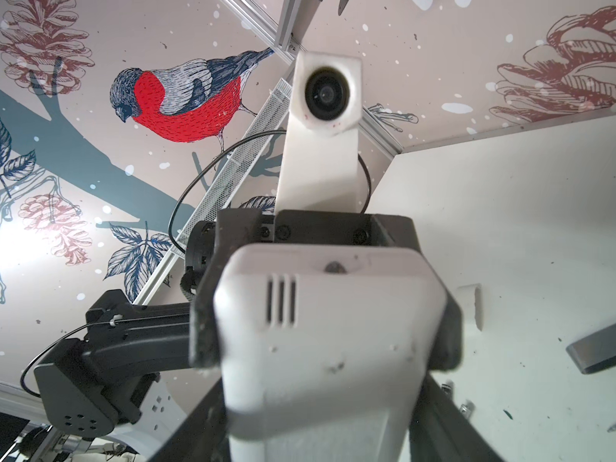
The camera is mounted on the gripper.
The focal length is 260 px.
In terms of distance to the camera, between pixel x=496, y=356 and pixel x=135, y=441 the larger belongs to pixel x=135, y=441.
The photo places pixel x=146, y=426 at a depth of 330 mm.
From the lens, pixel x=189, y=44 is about 643 mm away.
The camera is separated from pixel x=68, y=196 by 645 mm.
